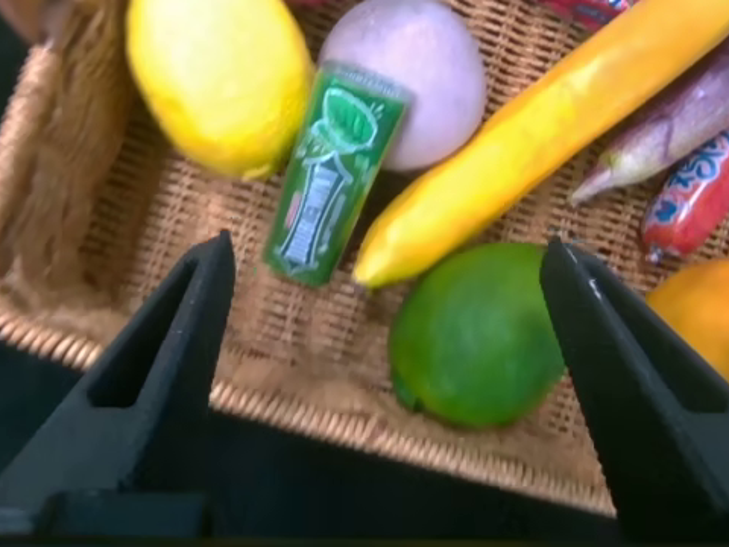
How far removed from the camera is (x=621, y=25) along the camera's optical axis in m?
0.196

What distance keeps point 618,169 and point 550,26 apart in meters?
0.078

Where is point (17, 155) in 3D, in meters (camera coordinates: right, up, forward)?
(-0.101, 0.034, 0.139)

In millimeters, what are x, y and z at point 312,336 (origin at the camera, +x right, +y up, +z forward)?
(-23, -28, 218)

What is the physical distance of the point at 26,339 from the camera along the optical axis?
140mm

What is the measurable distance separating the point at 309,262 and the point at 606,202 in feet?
0.502

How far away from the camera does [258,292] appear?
215 millimetres

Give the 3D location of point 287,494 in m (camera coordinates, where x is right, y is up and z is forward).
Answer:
(-0.035, -0.099, 0.219)

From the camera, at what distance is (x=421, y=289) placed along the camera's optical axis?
7.45 inches

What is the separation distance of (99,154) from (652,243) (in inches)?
9.54

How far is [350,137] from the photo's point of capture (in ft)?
0.562

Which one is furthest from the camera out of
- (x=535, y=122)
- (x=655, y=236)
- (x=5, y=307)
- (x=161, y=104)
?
(x=655, y=236)

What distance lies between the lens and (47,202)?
0.518ft

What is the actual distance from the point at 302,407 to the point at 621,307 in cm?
9.9

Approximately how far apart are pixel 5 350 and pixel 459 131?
0.683 ft

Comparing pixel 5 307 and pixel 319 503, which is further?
pixel 319 503

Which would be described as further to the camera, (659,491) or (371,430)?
(371,430)

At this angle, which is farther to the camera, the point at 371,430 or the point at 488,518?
the point at 488,518

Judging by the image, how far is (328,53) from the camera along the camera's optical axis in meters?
0.181

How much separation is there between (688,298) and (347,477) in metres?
0.166

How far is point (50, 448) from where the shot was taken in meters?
0.069

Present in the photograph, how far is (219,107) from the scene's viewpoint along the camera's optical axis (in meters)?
0.160

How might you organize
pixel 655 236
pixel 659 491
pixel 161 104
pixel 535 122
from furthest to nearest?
pixel 655 236, pixel 535 122, pixel 161 104, pixel 659 491
